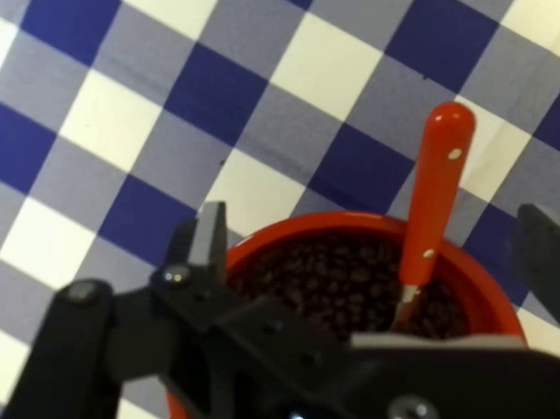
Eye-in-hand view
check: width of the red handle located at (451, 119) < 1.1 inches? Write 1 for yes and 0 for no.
1

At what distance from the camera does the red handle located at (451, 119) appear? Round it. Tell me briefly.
Somewhere near 7 inches.

